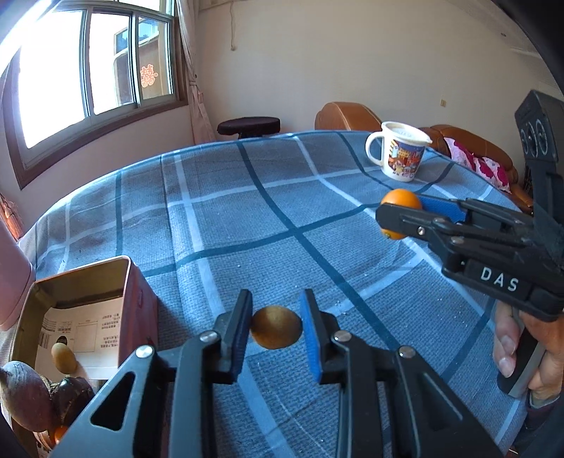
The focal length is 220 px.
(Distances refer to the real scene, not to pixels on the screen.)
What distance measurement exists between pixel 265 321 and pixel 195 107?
2348mm

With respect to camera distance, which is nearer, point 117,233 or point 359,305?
point 359,305

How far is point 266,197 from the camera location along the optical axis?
0.940ft

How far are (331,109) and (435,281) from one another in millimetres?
1492

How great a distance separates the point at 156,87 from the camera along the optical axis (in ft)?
4.48

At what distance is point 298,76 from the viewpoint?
1.77m

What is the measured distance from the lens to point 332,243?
8.63 inches

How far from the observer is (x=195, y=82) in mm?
1656

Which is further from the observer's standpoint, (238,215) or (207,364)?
(238,215)

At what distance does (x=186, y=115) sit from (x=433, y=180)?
87.34 inches

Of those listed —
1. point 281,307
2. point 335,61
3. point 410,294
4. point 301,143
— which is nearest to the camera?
point 281,307

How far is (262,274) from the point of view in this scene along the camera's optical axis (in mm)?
188

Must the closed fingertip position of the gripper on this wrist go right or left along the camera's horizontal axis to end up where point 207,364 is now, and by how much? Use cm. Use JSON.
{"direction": "left", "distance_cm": 2.4}

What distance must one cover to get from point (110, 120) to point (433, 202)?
1593 millimetres

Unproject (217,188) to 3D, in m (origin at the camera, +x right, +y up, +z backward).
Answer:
(-0.081, 0.073, -0.286)

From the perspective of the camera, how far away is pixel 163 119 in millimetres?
1447

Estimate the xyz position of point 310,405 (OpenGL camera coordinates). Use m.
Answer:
(0.021, -0.101, -0.103)

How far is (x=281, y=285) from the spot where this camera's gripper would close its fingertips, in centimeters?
4.9

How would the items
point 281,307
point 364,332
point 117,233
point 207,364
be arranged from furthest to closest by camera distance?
point 117,233, point 364,332, point 281,307, point 207,364

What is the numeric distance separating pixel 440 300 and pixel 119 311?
0.956ft

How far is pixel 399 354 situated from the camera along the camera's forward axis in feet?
0.20

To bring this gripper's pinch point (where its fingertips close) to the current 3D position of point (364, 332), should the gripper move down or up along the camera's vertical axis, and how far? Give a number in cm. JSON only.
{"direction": "down", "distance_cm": 3.3}

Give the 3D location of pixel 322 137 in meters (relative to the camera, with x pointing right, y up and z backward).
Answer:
(0.086, 0.194, -0.366)

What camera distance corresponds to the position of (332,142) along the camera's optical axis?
0.37 m

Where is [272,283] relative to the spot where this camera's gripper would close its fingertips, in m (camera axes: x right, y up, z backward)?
(-0.003, -0.001, -0.051)

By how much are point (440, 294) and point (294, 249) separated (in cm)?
15.6

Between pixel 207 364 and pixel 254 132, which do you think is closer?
pixel 207 364
